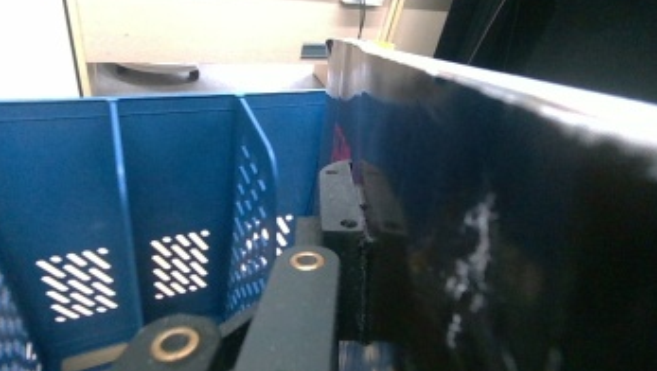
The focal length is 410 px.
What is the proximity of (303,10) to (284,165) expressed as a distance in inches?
52.22

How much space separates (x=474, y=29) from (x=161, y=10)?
3.682ft

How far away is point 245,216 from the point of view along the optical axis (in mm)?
312

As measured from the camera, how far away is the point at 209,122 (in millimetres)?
291

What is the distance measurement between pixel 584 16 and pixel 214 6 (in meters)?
1.315

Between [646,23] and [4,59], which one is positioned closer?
[4,59]

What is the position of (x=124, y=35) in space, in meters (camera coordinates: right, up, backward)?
(-0.673, 0.496, -1.310)

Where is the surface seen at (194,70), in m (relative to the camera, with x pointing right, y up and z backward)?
(-0.684, 0.583, -2.048)

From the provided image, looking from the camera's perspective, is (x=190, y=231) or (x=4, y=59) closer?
(x=190, y=231)

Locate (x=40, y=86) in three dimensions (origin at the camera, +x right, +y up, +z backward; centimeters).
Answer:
(-93.1, 32.2, -128.5)

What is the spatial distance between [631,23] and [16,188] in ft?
5.610

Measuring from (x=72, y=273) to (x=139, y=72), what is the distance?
1.859 meters

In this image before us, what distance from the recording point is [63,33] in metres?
1.212

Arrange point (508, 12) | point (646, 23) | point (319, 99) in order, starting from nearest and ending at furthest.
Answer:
point (319, 99), point (646, 23), point (508, 12)

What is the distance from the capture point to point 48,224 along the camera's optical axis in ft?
0.938

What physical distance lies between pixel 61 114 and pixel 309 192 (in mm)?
208

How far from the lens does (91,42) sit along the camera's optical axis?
1291mm

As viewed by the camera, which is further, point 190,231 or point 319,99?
point 190,231

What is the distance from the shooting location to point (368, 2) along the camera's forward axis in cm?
158.4

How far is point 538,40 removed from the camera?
158.0 cm

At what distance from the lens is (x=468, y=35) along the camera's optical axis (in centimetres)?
155.9

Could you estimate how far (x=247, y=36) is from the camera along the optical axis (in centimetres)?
148.9

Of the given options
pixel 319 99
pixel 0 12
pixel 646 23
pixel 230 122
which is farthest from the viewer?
pixel 646 23
